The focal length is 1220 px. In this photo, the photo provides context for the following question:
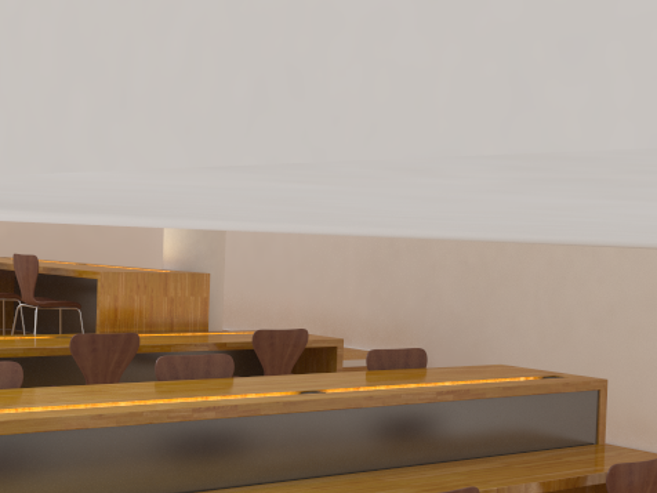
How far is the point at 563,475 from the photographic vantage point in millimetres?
4966

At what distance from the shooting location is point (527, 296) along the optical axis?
8.27m

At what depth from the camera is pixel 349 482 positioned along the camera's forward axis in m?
4.75

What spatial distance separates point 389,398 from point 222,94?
487 centimetres

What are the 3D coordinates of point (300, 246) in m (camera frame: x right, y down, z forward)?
(-0.23, 0.00, 10.51)

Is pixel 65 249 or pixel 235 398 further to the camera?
pixel 65 249

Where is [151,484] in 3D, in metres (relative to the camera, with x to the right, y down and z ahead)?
(-0.62, 0.84, 4.44)

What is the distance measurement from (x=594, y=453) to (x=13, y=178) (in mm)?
5452

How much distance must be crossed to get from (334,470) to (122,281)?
3.27 m

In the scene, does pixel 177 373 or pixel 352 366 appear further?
pixel 352 366

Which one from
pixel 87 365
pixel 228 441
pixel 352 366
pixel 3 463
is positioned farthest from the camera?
pixel 352 366

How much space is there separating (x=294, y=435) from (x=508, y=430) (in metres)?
1.16

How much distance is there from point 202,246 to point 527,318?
2.31 m

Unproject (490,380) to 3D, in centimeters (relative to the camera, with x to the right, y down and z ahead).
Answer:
(76, 63, 570)

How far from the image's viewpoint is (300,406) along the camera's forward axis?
479 centimetres

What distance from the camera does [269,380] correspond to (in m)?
5.43

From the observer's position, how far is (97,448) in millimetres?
4319

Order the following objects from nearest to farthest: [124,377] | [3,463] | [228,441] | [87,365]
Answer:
[3,463] < [228,441] < [87,365] < [124,377]

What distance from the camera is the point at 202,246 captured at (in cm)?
865

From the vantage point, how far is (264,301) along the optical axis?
431 inches

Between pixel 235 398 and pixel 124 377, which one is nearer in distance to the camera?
pixel 235 398

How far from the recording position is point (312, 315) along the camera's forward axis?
10.3 meters

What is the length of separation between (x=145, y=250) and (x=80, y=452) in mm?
7795
